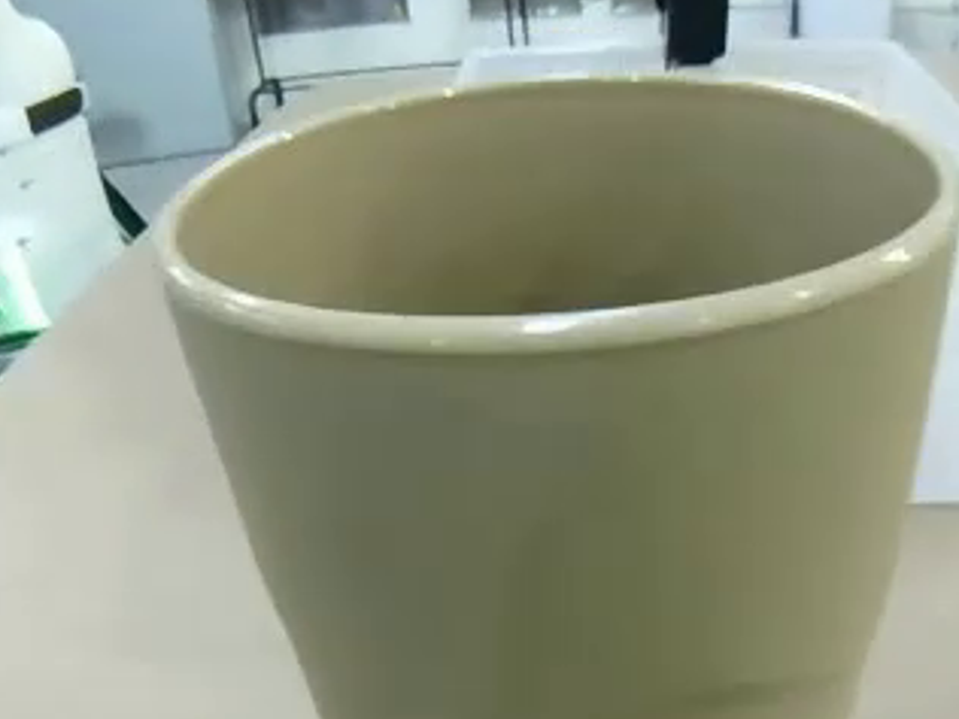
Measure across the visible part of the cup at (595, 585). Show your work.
True size ≈ 6.5 cm
Edge pixels: (244, 517), (869, 638)
Size in the image = √((869 − 244)² + (638 − 517)²) = 637 px
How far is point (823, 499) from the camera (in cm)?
9.1
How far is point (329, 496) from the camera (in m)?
0.09
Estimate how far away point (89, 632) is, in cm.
30.6
